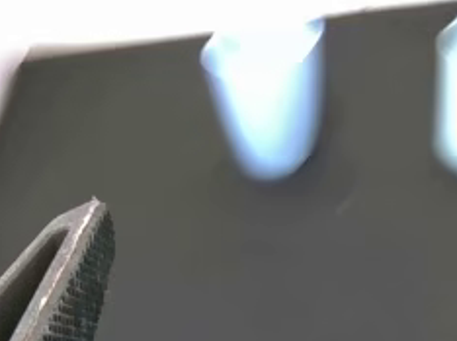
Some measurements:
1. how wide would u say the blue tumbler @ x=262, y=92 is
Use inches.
3.3 inches
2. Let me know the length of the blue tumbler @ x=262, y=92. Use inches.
4.7 inches
